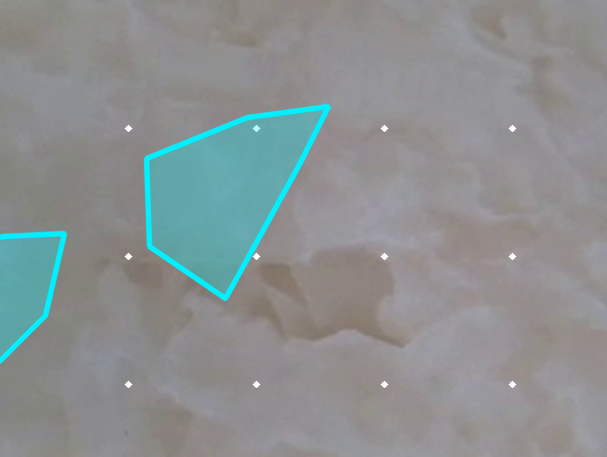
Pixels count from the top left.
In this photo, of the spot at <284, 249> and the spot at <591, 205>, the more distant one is the spot at <591, 205>.
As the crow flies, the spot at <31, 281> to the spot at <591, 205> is 175 mm.
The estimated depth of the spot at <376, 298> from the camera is 256 mm.
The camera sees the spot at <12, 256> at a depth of 222 mm.
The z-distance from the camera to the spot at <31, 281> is 222 mm.
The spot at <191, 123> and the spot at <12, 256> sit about 61 mm from each other.
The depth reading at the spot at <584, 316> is 281 mm.
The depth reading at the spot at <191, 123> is 249 mm.
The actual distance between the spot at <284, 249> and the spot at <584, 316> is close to 99 mm.
